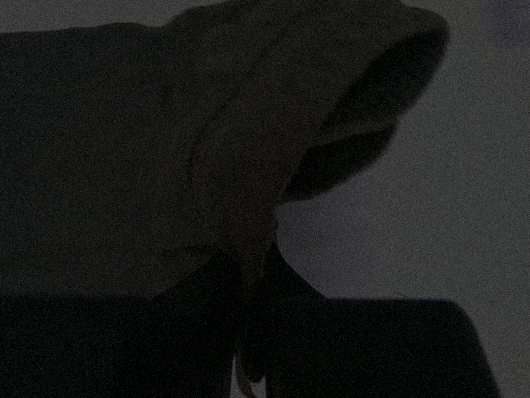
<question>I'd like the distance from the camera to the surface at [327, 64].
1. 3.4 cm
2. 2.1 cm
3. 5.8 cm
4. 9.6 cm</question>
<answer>4</answer>
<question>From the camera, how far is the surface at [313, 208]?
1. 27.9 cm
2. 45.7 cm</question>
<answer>1</answer>
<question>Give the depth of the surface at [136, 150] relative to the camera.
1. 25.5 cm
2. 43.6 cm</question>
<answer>1</answer>
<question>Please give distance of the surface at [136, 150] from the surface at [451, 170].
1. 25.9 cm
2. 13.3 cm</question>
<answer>1</answer>
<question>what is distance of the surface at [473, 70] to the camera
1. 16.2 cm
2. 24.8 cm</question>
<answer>2</answer>
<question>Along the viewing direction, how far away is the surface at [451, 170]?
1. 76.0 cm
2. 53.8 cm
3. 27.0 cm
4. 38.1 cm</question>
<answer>3</answer>
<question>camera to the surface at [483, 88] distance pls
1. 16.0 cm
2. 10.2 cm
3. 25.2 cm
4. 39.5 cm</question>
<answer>3</answer>
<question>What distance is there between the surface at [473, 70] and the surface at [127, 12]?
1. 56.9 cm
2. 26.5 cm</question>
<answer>2</answer>
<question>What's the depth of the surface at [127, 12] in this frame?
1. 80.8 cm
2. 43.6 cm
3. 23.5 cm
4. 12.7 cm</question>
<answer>3</answer>
